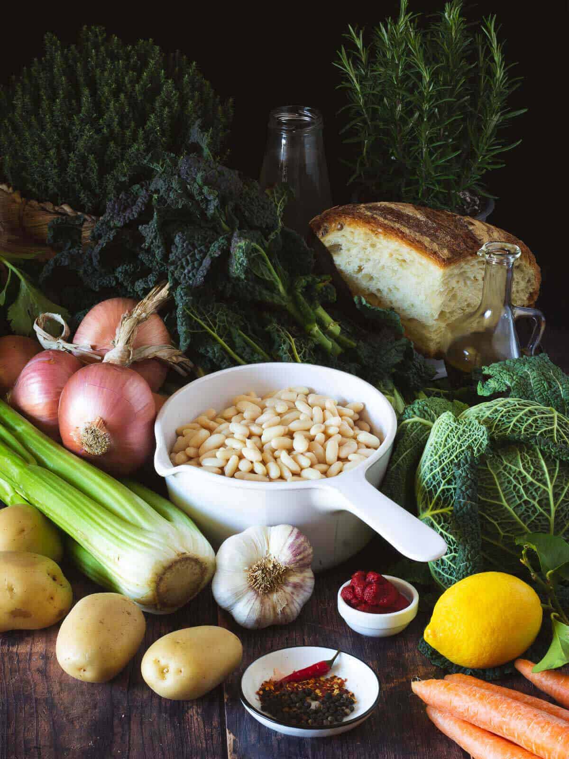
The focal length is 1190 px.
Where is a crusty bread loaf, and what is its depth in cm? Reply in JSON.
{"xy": [419, 264], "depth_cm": 102.7}
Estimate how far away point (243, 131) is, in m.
1.277
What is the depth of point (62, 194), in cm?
102.4
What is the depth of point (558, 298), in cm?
124.7
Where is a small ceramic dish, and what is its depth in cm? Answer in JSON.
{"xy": [299, 661], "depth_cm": 74.8}
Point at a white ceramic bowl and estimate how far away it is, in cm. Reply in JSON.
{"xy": [293, 502], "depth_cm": 79.2}
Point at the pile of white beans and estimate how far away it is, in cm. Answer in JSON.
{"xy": [278, 437], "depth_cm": 85.4}
